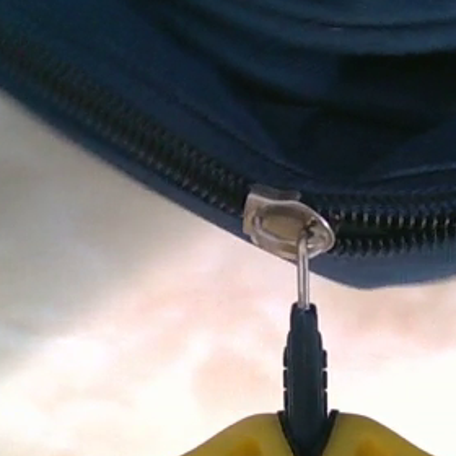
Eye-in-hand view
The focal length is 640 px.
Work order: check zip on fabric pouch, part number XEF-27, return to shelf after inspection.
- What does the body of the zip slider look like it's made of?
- It seems to be made of shiny metal.
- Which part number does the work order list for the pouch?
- The part number listed is XEF-27.
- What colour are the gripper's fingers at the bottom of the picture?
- They are yellow.
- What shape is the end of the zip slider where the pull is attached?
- It is rounded, a bit like an oval.
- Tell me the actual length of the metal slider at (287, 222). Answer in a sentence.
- At its longest, the metal slider at (287, 222) measures roughly 1.6 centimetres.
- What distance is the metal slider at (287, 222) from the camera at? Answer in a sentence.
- The range from the camera to the metal slider at (287, 222) is 10.5 centimetres.
